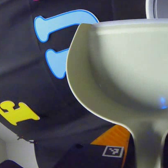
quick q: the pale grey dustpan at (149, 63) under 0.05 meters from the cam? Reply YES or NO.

NO.

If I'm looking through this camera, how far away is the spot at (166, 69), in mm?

Its depth is about 116 millimeters.

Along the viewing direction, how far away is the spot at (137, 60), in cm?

13.2 centimeters or so.

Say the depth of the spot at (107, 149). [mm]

The depth is 82 millimeters.

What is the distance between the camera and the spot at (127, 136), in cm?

Maybe 9.8 centimeters.

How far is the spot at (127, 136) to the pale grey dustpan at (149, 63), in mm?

About 88 millimeters.

